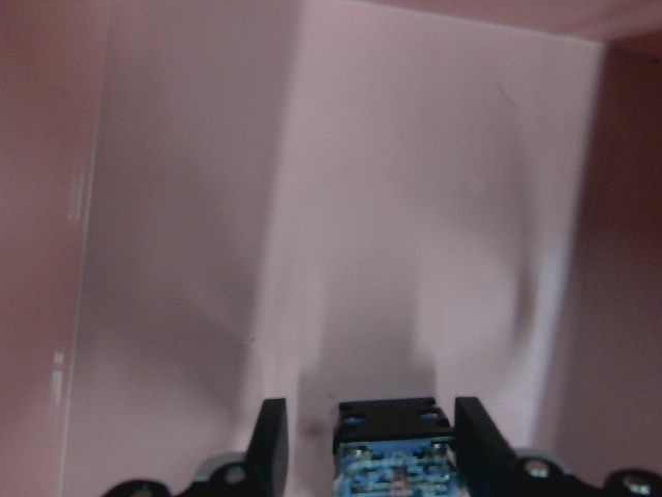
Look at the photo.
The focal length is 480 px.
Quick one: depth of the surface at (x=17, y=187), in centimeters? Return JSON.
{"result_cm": 12.5}
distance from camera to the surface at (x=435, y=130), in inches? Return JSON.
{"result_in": 6.0}
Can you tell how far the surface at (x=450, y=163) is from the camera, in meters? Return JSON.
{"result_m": 0.154}
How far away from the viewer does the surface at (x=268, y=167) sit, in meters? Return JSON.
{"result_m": 0.154}
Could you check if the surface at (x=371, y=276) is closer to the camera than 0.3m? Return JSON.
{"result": true}
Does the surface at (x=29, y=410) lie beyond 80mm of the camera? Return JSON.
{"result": true}
